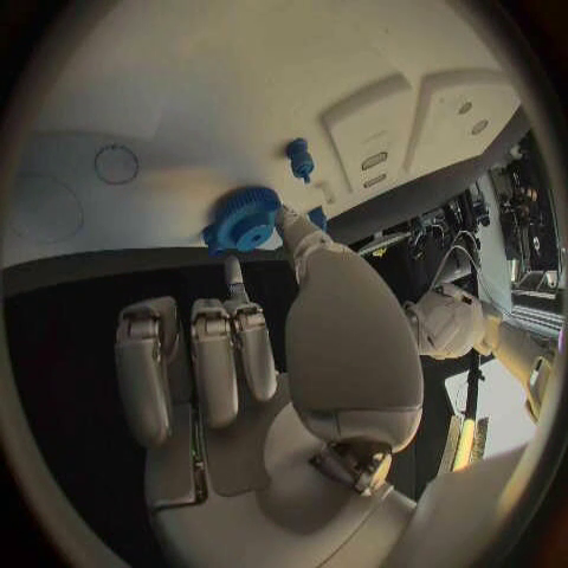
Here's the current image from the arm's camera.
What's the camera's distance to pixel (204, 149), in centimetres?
About 6.7 cm.
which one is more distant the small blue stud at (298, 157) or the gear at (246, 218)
The gear.
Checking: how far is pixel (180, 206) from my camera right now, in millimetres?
About 99 mm.
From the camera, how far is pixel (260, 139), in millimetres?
About 74 mm.
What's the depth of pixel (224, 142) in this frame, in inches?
About 2.7 in.
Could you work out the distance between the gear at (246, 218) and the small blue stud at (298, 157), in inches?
About 2.3 in.
